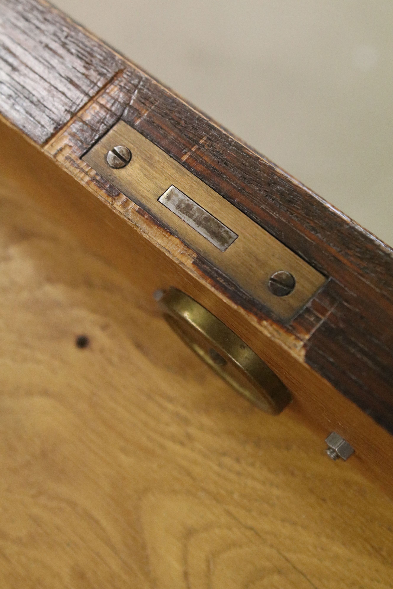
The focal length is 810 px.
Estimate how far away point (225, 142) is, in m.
0.201
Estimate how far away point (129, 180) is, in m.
0.199
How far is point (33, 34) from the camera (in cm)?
21.8
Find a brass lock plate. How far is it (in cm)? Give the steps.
Pixel: (204, 220)
Edge pixels: (100, 140), (307, 301)
Size in pixels = √((307 − 100)² + (301 − 140)²) = 262 px
Physical size ≈ 6.3 cm
Depth = focal length × physical size ÷ size in pixels = 810 × 6.3 ÷ 262 = 19.5 cm
